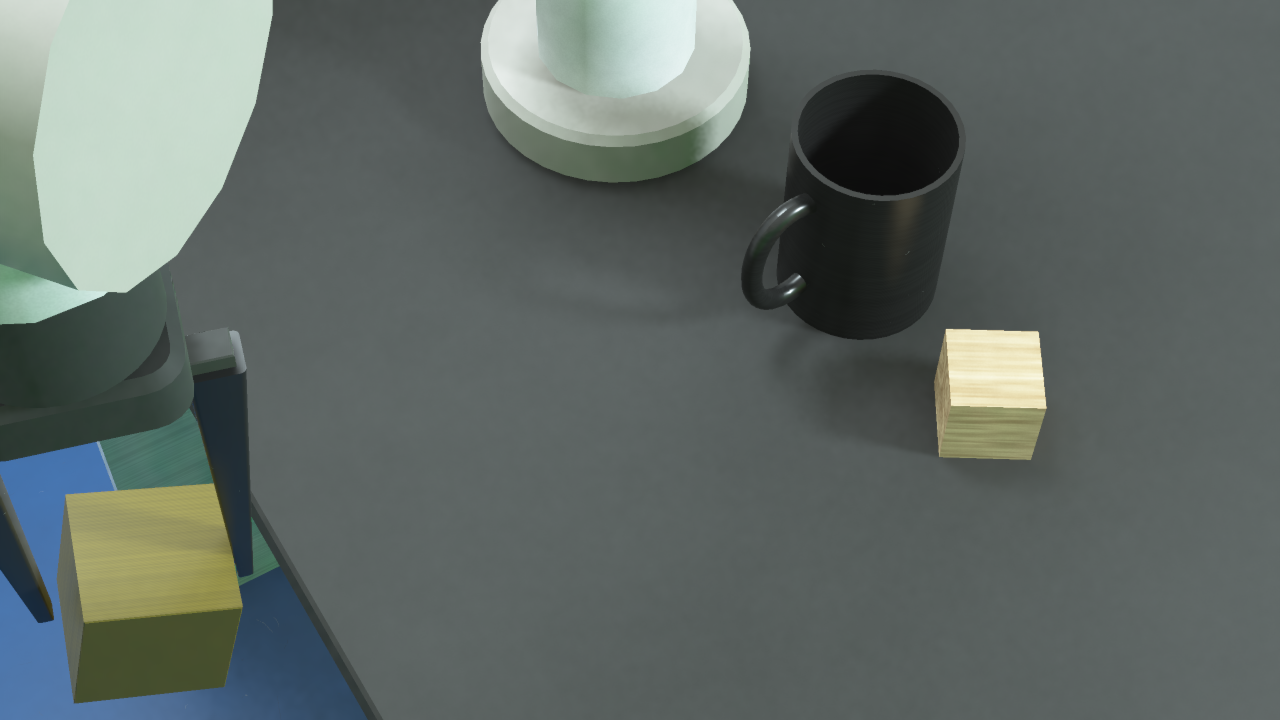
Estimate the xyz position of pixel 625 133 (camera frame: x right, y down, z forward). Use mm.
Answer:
(-7, -112, 1026)

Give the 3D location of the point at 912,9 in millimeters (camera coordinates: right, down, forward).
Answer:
(149, -191, 1126)

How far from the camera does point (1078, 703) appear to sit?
88.6 centimetres

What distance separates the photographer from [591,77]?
1030mm

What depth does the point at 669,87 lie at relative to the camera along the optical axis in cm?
104.4

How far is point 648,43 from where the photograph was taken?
1.013 metres

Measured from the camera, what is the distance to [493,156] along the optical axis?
1062 millimetres

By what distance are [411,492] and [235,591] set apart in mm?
258

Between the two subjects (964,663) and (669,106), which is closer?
(964,663)

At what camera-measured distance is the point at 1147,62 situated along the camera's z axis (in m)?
1.105

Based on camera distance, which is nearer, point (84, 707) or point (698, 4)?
point (698, 4)

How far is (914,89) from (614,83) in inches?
6.26

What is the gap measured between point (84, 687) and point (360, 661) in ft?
0.688

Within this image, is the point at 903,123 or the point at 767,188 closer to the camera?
the point at 903,123

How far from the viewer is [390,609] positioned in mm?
909

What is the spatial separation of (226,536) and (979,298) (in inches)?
17.55

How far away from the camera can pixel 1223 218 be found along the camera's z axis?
1.043 meters
